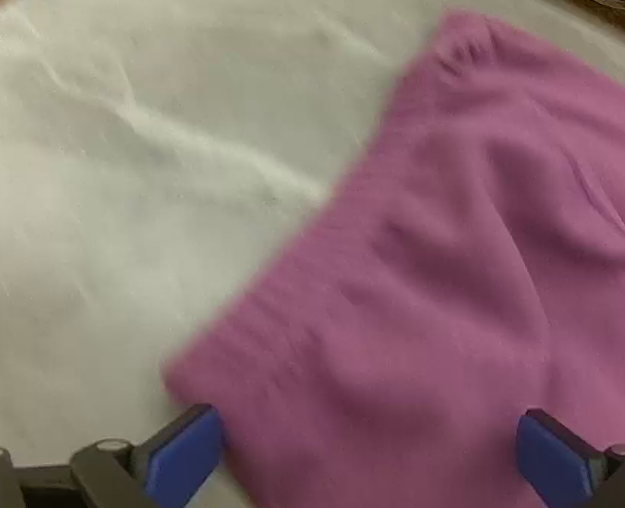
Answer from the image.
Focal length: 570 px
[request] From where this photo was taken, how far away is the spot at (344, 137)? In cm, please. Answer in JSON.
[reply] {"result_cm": 26.9}
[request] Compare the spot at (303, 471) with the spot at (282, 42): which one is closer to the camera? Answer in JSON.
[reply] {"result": "spot at (303, 471)"}
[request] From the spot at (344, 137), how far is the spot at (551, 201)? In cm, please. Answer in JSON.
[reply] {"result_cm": 10.1}
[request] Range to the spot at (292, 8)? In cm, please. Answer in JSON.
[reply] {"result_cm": 33.9}
